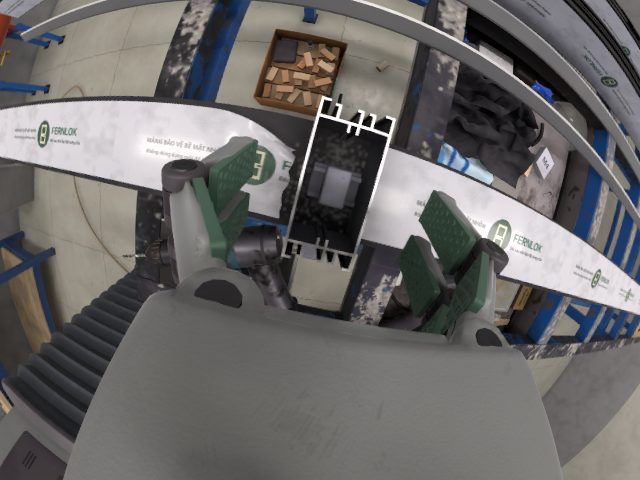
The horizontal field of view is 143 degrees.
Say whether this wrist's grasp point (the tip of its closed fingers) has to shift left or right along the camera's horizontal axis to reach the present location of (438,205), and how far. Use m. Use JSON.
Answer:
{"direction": "right", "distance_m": 0.050}

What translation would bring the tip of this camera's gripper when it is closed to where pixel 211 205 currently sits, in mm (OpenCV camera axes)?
(-36, 5, -67)

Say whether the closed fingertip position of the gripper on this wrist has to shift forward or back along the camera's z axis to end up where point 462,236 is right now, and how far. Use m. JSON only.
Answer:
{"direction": "back", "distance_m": 0.034}

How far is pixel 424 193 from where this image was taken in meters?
0.197

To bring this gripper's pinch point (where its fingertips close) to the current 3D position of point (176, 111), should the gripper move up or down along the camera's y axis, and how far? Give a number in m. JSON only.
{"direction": "up", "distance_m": 0.092}

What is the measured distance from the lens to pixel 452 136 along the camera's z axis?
0.317 metres

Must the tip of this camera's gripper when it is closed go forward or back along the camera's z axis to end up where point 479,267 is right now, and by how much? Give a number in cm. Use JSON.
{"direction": "back", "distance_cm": 5.5}

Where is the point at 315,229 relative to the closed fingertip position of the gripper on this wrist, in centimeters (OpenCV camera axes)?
(-1.2, 0.6, 6.3)

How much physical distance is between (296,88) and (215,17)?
26.43 inches

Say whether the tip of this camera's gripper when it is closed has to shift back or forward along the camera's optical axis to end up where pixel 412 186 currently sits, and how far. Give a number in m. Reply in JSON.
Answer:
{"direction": "forward", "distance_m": 0.067}

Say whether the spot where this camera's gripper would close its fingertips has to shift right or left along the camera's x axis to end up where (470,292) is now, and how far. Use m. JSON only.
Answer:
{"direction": "right", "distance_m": 0.035}

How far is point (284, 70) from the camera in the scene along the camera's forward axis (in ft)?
2.548

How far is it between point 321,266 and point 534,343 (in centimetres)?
88.0

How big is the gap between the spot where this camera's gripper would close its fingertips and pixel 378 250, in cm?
15.4

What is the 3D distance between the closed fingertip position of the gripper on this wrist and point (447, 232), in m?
0.055

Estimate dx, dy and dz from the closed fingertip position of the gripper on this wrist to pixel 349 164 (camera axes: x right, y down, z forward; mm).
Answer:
(14, -44, 61)

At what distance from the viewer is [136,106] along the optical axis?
0.538 ft

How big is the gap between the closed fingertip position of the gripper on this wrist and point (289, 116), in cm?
9.8

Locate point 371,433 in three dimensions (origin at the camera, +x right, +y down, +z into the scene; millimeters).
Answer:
(6, 24, 25)

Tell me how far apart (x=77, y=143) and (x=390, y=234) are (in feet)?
1.073
